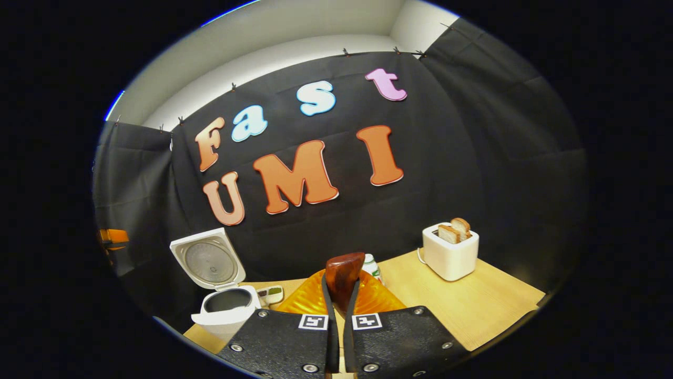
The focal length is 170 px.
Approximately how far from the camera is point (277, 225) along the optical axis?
31.27 inches

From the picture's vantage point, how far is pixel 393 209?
777mm

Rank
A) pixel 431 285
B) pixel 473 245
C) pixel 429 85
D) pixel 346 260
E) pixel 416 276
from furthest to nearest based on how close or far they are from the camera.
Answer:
1. pixel 429 85
2. pixel 416 276
3. pixel 431 285
4. pixel 473 245
5. pixel 346 260

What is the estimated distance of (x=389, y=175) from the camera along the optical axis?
2.516 ft

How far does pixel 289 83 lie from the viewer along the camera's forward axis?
0.748 meters

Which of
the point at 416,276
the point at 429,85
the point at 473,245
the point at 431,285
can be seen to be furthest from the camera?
the point at 429,85

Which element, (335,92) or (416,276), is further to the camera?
(335,92)

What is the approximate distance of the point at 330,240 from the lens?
0.791 m

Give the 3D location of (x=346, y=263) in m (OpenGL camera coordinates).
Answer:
(0.005, -0.054, -0.105)

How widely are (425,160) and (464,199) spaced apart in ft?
1.134

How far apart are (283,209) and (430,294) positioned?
727 mm

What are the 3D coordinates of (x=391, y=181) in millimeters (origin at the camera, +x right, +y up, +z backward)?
(245, 63, -769)

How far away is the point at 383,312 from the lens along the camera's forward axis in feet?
0.212

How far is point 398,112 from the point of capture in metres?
0.746

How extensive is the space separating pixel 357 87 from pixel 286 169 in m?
0.624

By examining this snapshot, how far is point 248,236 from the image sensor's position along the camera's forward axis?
31.81 inches

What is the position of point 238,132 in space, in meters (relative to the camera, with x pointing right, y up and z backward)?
(-0.565, 0.383, -0.772)

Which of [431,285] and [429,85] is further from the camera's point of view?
[429,85]

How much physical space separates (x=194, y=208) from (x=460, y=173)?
5.384 feet

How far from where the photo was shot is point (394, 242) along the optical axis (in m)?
0.786

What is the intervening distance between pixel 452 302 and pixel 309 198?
2.398 ft

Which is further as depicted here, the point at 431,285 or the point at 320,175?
the point at 320,175

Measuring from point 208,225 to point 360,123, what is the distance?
111.6 cm
